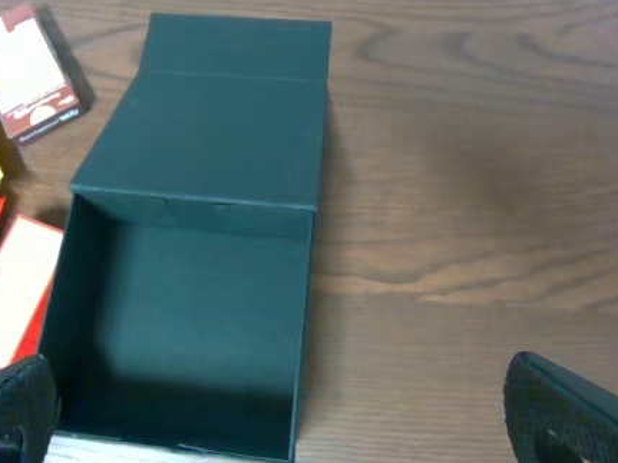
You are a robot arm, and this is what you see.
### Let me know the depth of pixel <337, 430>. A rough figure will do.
39 centimetres

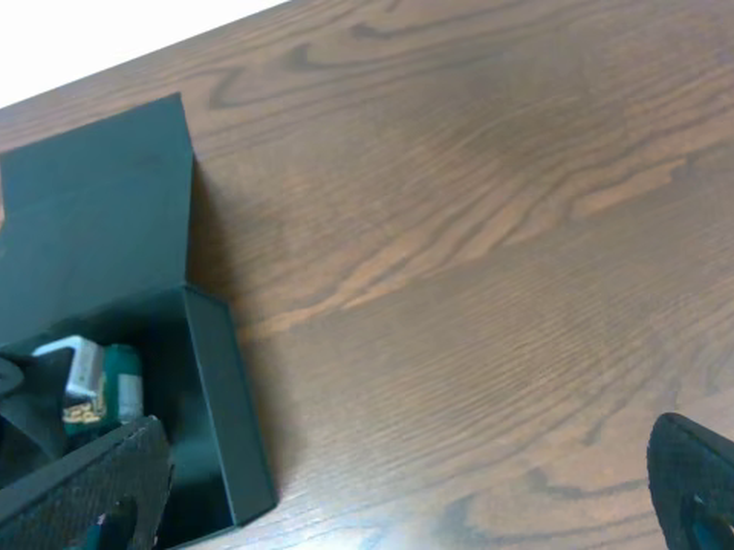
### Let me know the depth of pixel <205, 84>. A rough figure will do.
53 centimetres

